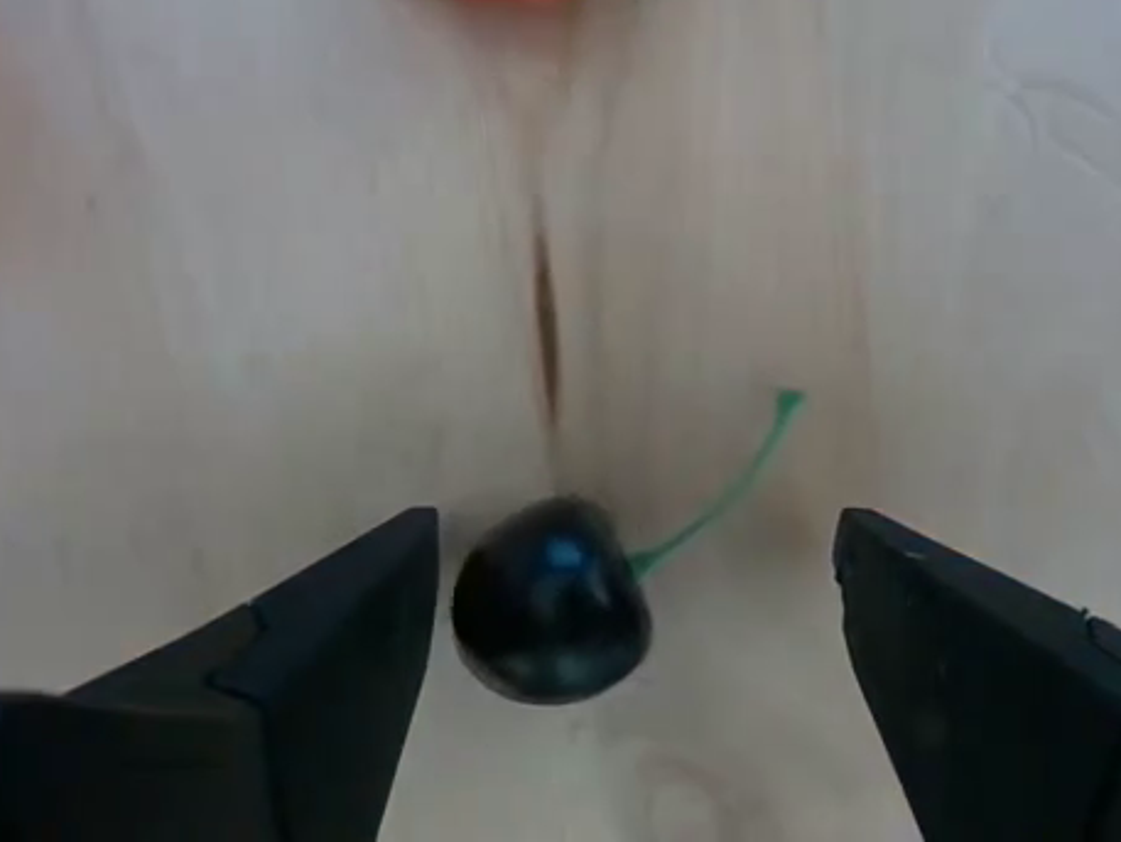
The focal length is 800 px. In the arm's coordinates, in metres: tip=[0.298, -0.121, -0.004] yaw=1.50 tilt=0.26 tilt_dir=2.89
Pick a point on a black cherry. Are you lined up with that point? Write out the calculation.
Black cherry: pixel (550, 602)
Spot straight below the gripper: (632, 545)
Error right in the image ≈ -0.012 m
Error up in the image ≈ -0.005 m
Image right, in the arm's axes = (cos(yaw), sin(yaw)) = (cos(1.50), sin(1.50)) = (0.071, 0.997)
Image up, in the arm's axes = (-sin(yaw), cos(yaw)) = (-0.997, 0.071)
Move = error right × image right + error up × image up = -0.012 × (0.071, 0.997) + (-0.005) × (-0.997, 0.071) = (0.004, -0.012) m
Target = tip + move = (0.298, -0.121) + (0.004, -0.012) = (0.302, -0.133) m
Distance to move = √(0.004² + (-0.012)²) = 0.013 m
Lined up (within 0.02 m)? 0.013 < 0.02, so yes
